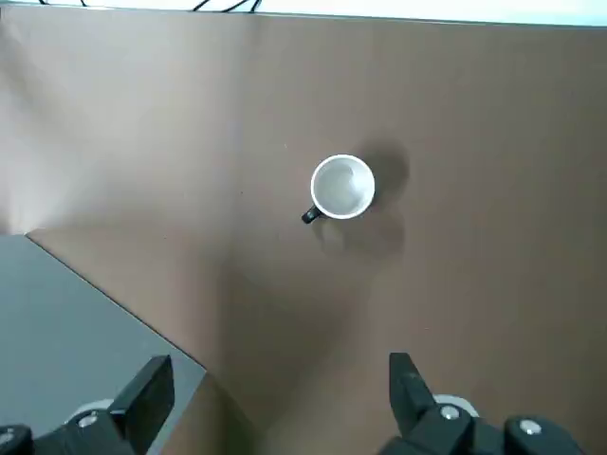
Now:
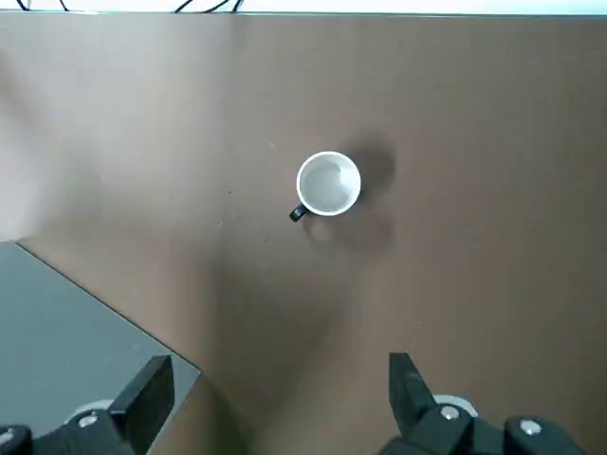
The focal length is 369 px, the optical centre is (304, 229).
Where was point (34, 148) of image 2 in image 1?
[47, 143]
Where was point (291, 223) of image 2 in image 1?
[303, 225]
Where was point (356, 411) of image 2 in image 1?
[361, 414]
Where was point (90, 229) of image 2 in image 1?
[101, 226]
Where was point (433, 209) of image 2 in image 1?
[444, 214]
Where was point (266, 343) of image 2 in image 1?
[273, 344]
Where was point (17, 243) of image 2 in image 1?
[28, 236]
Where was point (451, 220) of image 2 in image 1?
[462, 226]
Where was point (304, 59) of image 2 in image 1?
[320, 62]
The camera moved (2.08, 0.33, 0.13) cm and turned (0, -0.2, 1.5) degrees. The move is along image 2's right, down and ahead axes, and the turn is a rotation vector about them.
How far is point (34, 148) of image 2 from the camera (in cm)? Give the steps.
In image 1: (47, 143)
Lens distortion: small
Corrected for the turn = (47, 143) rotated by (0, 0.2, -1.5) degrees = (47, 150)
Parallax in x = 47 - 34 = 13 px
Pixels from centre = 47 - 304 = -257 px
Depth = (focal length * move right - pixels from centre * move ahead) / parallax = (369 * 2.08 - (-257) * 0.13) / 13 = (767.52 - (-33.41)) / 13 = 800.93 / 13 = 61.6 cm
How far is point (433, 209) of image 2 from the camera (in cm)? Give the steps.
In image 1: (444, 214)
Lens distortion: small
Corrected for the turn = (444, 214) rotated by (0, 0.2, -1.5) degrees = (445, 210)
Parallax in x = 445 - 433 = 12 px
Pixels from centre = 445 - 304 = 141 px
Depth = (focal length * move right - pixels from centre * move ahead) / parallax = (369 * 2.08 - 141 * 0.13) / 12 = (767.52 - 18.33) / 12 = 749.19 / 12 = 62.4 cm
